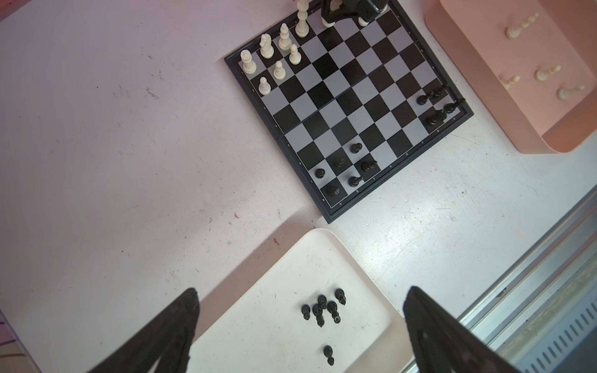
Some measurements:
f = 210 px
From the camera's perspective, does the hand sit right or left of the white tray at (262, 337)? Return JSON. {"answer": "right"}
Which side of the gripper jaws is the chessboard at (343, 100) on in the image, right or left? Return JSON. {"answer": "right"}
To put the chessboard at (343, 100) at the white tray at (262, 337), which way in the frame must it move? Answer with up or down. Return JSON. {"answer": "down"}
Would the gripper fingertips undershoot the chessboard at (343, 100) given a forward move of 50cm? Return JSON. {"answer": false}
